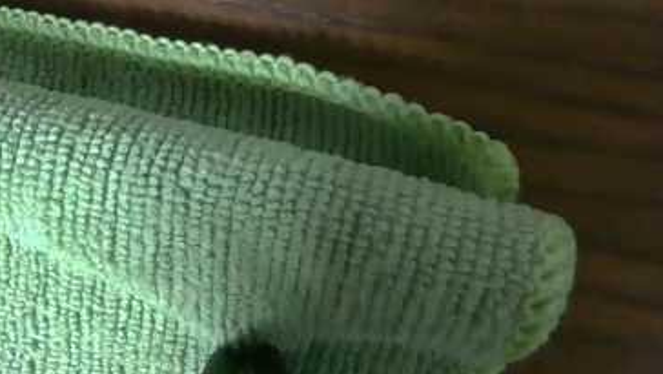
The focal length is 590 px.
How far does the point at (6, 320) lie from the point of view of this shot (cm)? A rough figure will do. 9
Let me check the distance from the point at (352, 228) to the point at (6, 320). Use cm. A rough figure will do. 6
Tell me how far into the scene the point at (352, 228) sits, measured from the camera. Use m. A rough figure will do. 0.08
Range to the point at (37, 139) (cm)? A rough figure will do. 8
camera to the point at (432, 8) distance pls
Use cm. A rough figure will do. 9
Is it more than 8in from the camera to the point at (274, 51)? No.
